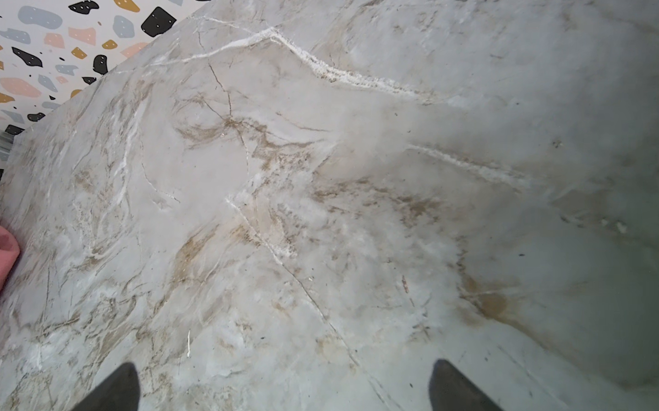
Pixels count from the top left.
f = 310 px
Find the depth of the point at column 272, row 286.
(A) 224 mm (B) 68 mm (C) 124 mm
(A)
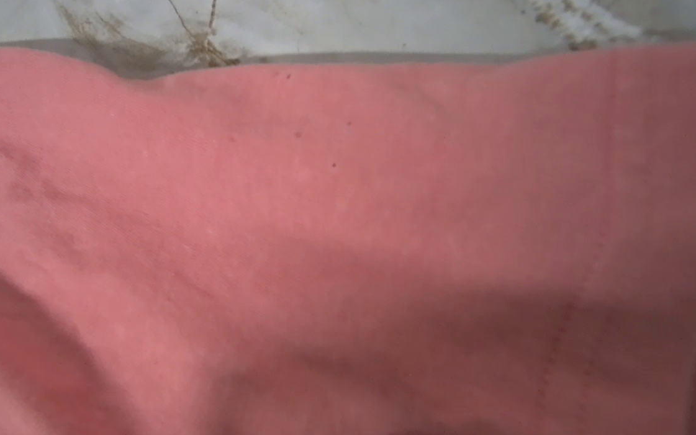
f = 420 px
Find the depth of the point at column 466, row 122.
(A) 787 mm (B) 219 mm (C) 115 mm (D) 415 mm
(C)
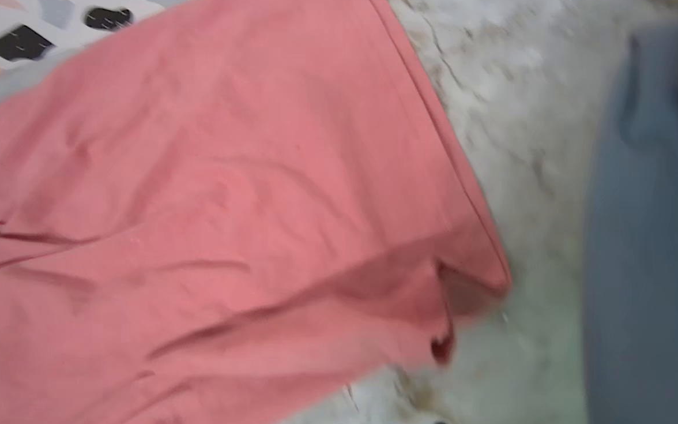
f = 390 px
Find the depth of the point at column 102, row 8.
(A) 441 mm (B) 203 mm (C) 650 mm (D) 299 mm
(A)
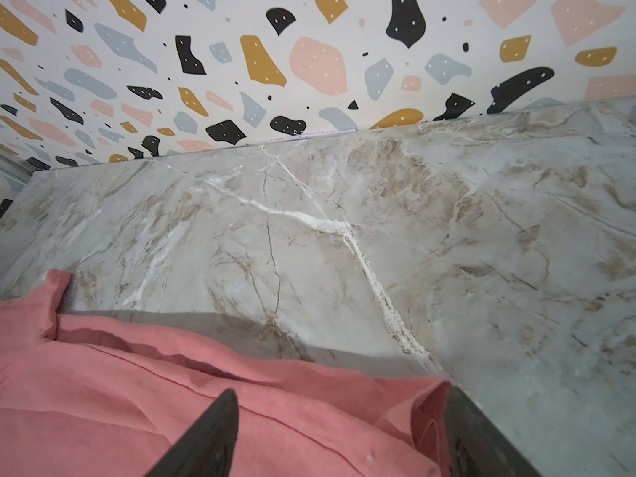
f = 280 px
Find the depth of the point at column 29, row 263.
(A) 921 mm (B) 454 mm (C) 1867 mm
(B)
